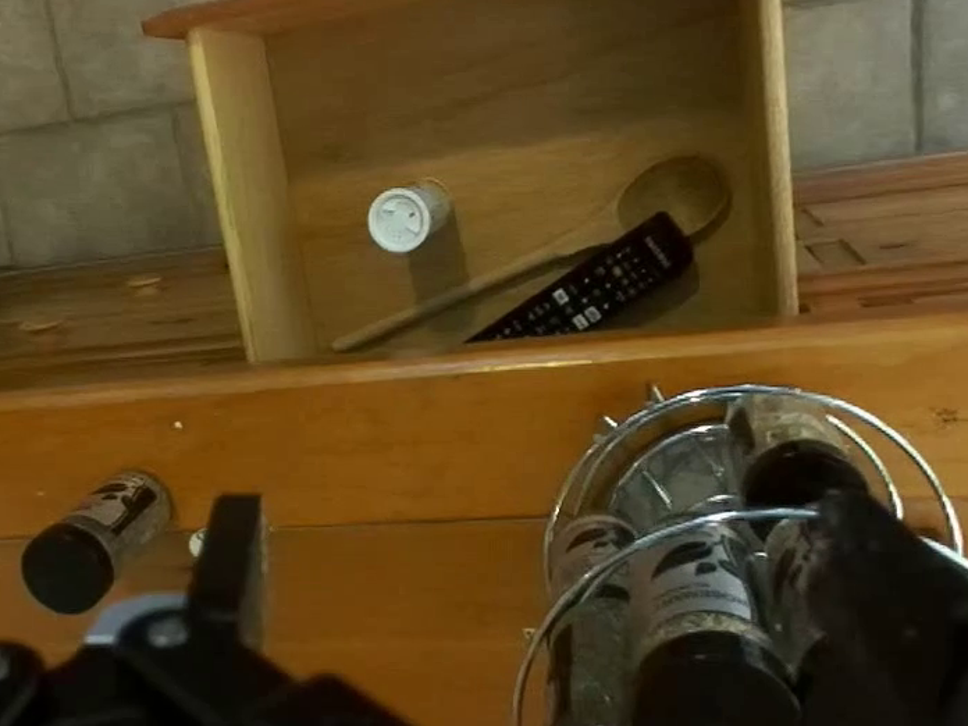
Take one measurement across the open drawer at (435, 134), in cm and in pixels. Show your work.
True span ≈ 33.7 cm
Edge pixels: (209, 154), (785, 105)
Span in pixels = sqrt((785 - 209)^2 + (154 - 105)^2) = 578 px
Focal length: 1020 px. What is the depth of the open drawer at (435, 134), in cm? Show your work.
Distance from the camera = focal length * true span / span in pixels = 1020 * 33.7 / 578 = 59.5 cm
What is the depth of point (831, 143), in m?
1.22
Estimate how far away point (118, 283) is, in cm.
124.5
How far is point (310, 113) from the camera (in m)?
0.74
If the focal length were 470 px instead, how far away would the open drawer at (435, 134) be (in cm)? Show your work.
Distance from the camera = focal length * true span / span in pixels = 470 * 33.7 / 578 = 27.4 cm
